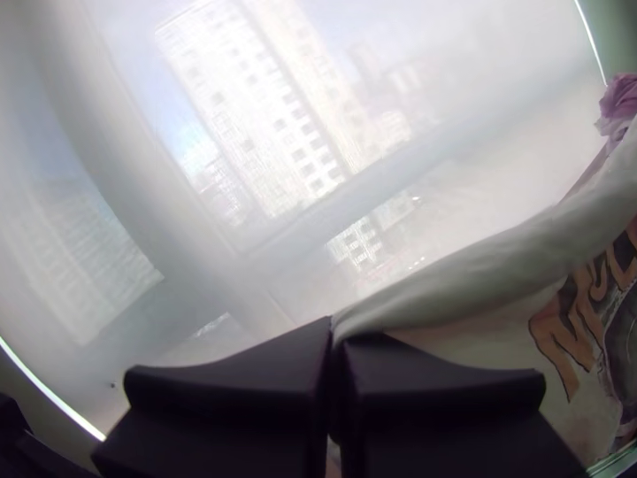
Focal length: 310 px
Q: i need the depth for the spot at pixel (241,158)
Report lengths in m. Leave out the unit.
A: 0.451
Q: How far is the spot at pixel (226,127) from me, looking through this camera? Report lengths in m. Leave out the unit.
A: 0.431
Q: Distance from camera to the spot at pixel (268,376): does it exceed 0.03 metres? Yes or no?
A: Yes
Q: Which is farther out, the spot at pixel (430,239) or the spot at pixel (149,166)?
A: spot at pixel (430,239)
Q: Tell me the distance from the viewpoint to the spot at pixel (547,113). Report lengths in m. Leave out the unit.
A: 0.578
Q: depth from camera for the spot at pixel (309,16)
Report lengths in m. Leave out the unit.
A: 0.410
